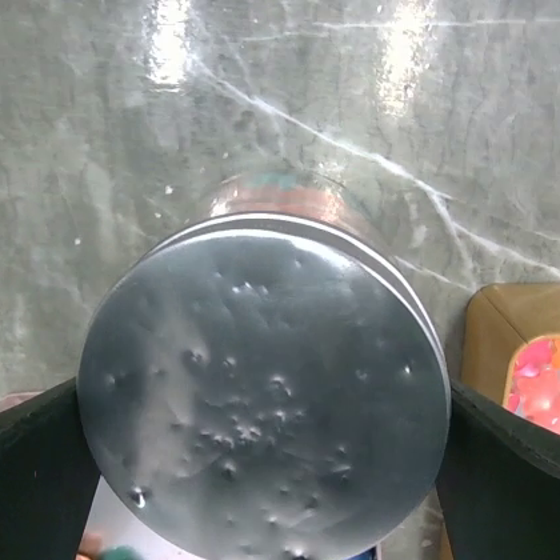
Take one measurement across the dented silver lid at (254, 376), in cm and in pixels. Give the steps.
Physical size ≈ 8.3 cm
Endpoints: (165, 240), (367, 549)
Apparent size = √((367 - 165)² + (549 - 240)²) = 369 px
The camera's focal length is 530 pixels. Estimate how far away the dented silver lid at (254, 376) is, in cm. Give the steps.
Distance from the camera = focal length · physical size / apparent size = 530 · 8.3 / 369 = 11.9 cm
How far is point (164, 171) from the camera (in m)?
0.20
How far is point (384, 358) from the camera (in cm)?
10.9
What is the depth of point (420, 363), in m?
0.11
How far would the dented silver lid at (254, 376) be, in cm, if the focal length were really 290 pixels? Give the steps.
Distance from the camera = focal length · physical size / apparent size = 290 · 8.3 / 369 = 6.5 cm
